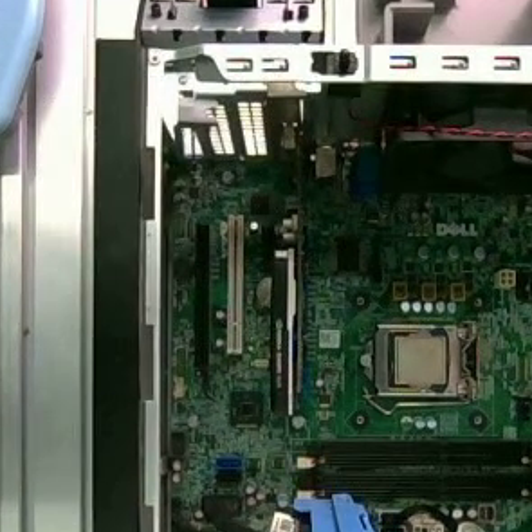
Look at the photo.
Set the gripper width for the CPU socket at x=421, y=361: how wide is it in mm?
65

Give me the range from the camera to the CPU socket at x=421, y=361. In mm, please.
446

